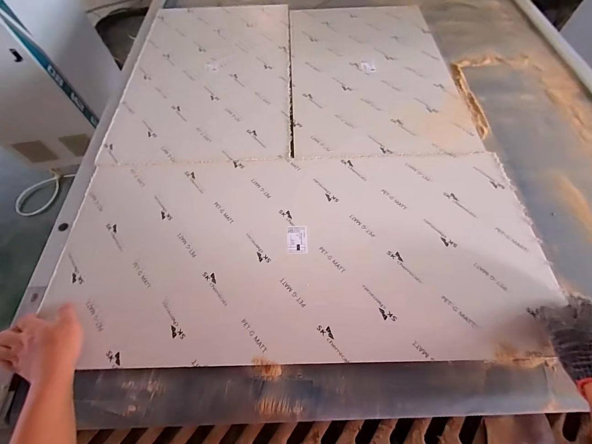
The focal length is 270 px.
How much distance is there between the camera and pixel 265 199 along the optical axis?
1.979 ft

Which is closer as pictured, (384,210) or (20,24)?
(384,210)

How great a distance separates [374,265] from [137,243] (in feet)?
1.590

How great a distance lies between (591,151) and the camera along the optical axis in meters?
0.690

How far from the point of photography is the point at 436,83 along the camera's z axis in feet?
2.612

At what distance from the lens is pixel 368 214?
0.576 metres

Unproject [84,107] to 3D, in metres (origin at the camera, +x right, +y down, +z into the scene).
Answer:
(-1.246, -0.672, 1.604)

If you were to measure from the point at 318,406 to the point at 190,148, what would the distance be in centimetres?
61.8

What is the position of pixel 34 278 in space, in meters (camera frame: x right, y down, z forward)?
(-0.519, 0.113, 0.540)

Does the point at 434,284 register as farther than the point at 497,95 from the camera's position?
No

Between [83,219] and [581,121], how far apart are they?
1.276 metres

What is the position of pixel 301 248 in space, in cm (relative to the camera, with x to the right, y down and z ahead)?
(1.1, 5.3, 54.4)

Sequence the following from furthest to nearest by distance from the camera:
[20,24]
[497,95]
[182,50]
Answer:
[20,24] → [182,50] → [497,95]

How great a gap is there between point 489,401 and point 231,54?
1067 mm

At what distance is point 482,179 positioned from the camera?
61.8 centimetres

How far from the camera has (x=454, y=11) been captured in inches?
40.42

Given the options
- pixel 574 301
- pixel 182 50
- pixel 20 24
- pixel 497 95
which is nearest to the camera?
pixel 574 301

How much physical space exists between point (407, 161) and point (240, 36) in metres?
0.721

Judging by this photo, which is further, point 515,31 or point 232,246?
point 515,31

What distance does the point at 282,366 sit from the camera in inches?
18.11

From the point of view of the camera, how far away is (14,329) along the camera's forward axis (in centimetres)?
46.0

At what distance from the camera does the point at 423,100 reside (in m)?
0.751

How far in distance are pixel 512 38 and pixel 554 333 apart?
100.3 centimetres
